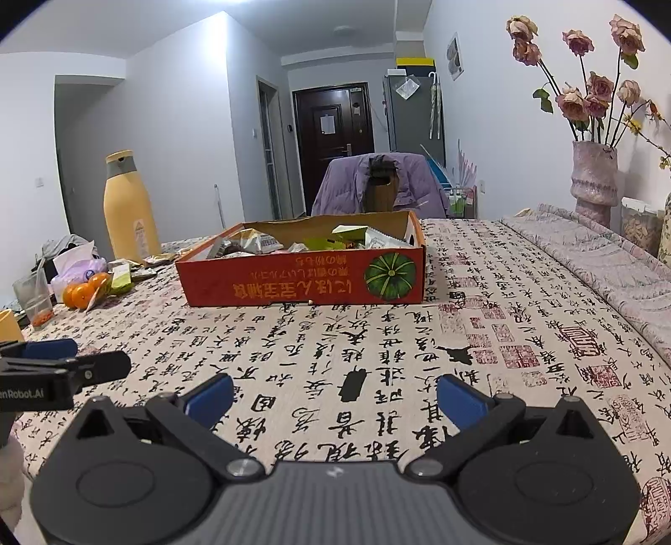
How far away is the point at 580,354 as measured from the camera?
0.229m

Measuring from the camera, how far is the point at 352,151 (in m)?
4.441

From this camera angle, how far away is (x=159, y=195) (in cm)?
279.9

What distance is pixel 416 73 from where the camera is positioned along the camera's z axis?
8.108 ft

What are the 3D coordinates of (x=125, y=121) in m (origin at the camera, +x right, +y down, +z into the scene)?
(-2.348, -2.011, 2.430)

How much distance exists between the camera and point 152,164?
2649mm

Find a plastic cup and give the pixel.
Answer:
(32, 299)

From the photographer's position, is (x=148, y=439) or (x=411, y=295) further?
(x=411, y=295)

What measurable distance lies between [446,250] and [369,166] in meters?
0.855

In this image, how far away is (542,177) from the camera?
971 millimetres

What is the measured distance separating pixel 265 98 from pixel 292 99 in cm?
98.4

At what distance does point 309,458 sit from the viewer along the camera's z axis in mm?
185

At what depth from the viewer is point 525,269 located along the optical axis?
1.393 feet

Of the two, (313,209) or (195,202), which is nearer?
(313,209)

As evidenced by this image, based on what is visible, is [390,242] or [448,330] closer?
[448,330]

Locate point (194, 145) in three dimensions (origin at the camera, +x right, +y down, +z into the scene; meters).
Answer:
(-1.387, -1.537, 2.549)

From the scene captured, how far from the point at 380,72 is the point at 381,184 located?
3906 mm

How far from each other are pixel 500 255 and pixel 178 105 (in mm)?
3247
